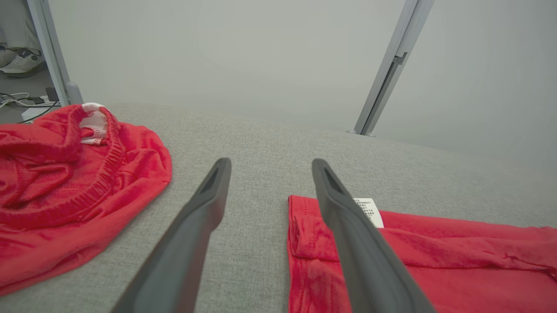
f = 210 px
Q1. Estimate the camera's range to the folded garment at (435, 261). Reply in plain English.
A1. The folded garment at (435, 261) appears at a camera distance of 7.2 in.

Q2. If you measured from the camera, would the surface at (47, 120) or the surface at (514, 69) be closer? Reply in plain English.
A2. Between the surface at (47, 120) and the surface at (514, 69), the one that comes first in depth is the surface at (47, 120).

Q3. From the camera, how far is the surface at (468, 264)? Reply in plain English.
A3. The range from the camera to the surface at (468, 264) is 7.1 in.

Q4. What's the length of the vector from the folded garment at (435, 261) to the surface at (468, 264)? Reply in plain English.
A4. distance from the folded garment at (435, 261) to the surface at (468, 264) is roughly 1.2 in

Q5. Is the surface at (475, 153) set back farther from the camera than the surface at (89, 228)?
A5. yes

Q6. Between the surface at (122, 44) and the surface at (514, 69), how far is it? Reply in plain English.
A6. Going straight from the surface at (514, 69) to the surface at (122, 44) covers 44.5 in.

Q7. How much is the distance from the surface at (170, 138) to the surface at (47, 120)? Reply in plain English.
A7. The surface at (170, 138) and the surface at (47, 120) are 4.9 in apart.

